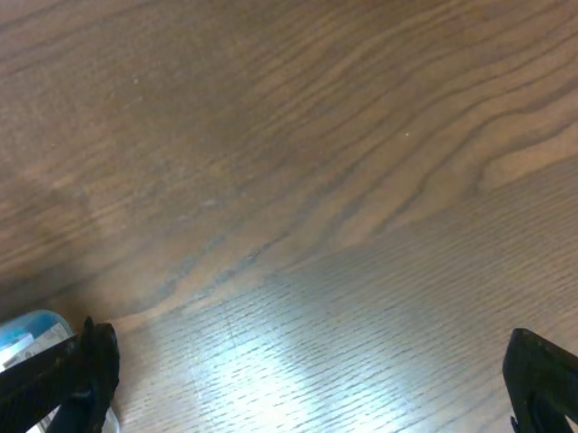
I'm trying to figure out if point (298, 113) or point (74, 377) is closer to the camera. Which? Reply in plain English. For point (298, 113) versus point (74, 377), closer to the camera is point (74, 377).
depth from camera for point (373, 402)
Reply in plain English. The depth at point (373, 402) is 11.1 in.
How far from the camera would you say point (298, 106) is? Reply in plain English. The depth at point (298, 106) is 10.0 in.
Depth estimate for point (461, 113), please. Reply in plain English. The distance between the camera and point (461, 113) comes out to 9.9 in.
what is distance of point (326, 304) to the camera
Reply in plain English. The distance from the camera to point (326, 304) is 10.8 in.
